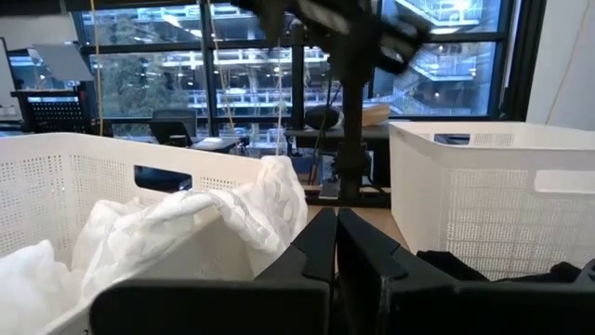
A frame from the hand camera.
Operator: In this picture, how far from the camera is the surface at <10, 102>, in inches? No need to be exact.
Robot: 107 inches
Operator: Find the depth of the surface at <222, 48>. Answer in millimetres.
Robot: 3183 millimetres
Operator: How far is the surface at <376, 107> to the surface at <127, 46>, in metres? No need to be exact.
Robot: 3.07 metres
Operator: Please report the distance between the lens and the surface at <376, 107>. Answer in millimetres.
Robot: 1326 millimetres
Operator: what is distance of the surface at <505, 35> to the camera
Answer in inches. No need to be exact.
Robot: 115 inches
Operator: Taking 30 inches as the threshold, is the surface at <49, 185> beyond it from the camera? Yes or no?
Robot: No
